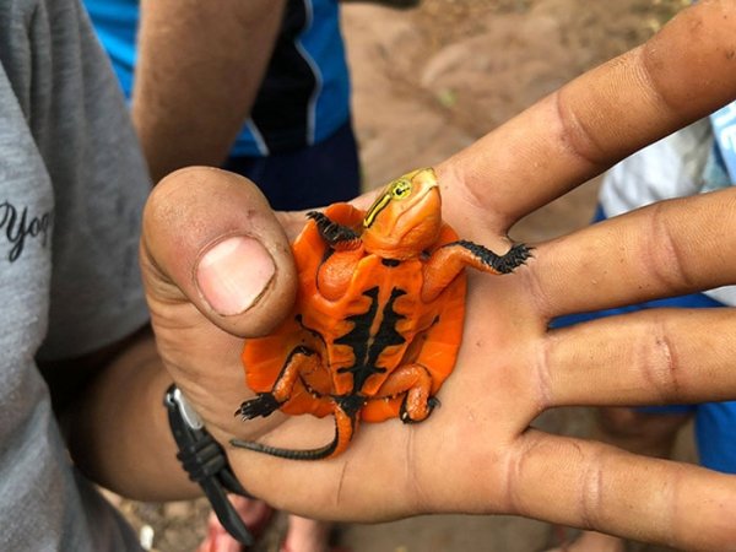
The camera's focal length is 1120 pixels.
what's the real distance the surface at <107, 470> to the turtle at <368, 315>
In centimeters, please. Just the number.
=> 7.5
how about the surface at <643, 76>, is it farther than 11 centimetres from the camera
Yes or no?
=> Yes.
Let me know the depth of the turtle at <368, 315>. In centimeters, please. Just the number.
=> 20.8
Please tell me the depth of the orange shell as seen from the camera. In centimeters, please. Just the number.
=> 20.6
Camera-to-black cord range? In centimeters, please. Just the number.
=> 22.0
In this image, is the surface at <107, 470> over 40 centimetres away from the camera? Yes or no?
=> No.
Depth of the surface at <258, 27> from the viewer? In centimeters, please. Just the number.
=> 23.9
